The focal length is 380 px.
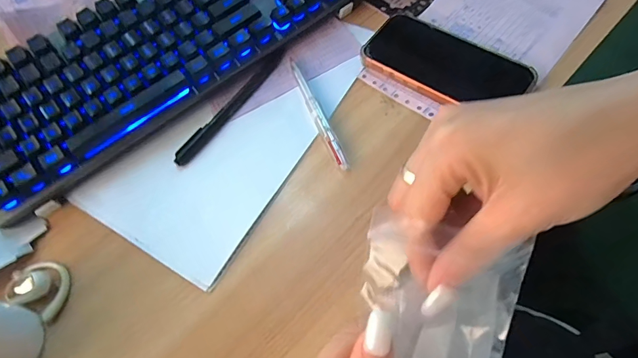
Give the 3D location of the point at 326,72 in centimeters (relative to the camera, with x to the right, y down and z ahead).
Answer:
(0.7, -10.4, 37.7)

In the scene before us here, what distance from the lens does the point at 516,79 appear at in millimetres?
349

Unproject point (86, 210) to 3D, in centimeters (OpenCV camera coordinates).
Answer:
(-19.7, 2.6, 32.6)

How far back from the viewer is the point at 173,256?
302 millimetres

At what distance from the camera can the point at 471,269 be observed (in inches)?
6.45

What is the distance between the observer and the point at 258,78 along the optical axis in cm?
38.1

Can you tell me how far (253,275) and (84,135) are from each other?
184 mm

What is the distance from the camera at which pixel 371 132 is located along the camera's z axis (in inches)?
13.54

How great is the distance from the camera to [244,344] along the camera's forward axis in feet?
0.89

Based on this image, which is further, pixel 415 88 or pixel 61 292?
pixel 415 88

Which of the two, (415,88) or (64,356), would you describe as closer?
(64,356)

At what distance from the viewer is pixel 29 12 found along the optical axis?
42.4 cm

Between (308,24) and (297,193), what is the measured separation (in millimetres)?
182

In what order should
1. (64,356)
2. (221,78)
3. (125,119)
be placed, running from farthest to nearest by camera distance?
(221,78), (125,119), (64,356)

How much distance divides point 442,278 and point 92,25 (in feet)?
1.19

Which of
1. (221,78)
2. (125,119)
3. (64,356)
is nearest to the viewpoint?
(64,356)

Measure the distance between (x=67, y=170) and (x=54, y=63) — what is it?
9.4cm

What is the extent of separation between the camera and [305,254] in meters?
0.30

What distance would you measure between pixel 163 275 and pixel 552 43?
0.40 m

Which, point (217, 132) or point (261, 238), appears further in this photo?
point (217, 132)

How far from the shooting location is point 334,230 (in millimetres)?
303

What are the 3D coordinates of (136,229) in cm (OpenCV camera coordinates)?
(-15.0, 4.1, 31.6)

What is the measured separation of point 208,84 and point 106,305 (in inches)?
8.09
